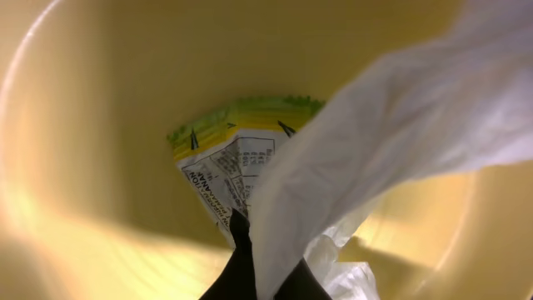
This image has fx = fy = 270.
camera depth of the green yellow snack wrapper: 9.1 cm
